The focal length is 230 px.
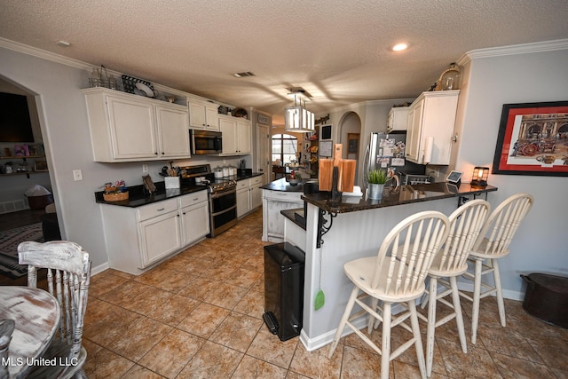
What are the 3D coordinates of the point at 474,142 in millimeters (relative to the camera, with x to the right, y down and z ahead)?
(1910, -472, 2271)

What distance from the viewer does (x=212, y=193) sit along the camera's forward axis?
3635mm

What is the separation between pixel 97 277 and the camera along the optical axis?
8.68 feet

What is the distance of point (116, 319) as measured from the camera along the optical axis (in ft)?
6.58

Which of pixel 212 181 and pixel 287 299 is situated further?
pixel 212 181

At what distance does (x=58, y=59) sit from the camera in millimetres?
2277

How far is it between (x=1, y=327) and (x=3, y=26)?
2.35 meters

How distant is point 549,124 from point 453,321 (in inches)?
77.2

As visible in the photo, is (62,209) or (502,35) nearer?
(502,35)

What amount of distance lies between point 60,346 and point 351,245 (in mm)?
1816

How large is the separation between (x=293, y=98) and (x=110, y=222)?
3493 millimetres

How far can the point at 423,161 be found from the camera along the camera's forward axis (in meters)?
2.61

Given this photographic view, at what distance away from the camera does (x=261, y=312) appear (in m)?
2.09

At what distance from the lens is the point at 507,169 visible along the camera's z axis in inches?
85.6

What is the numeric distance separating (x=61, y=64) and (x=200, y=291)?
9.02ft

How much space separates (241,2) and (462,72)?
2.33 m

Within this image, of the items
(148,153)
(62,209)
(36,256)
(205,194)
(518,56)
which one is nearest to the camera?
(36,256)

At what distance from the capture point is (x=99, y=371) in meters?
1.54

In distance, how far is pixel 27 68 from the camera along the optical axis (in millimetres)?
2104

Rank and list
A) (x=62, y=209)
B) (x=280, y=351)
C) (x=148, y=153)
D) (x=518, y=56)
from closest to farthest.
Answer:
(x=280, y=351)
(x=518, y=56)
(x=62, y=209)
(x=148, y=153)

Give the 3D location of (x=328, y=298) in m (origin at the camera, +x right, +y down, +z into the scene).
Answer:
(0.34, 0.83, 1.71)

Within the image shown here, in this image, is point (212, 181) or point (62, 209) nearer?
point (62, 209)

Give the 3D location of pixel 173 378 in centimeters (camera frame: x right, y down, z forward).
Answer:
(-73, 125, 149)
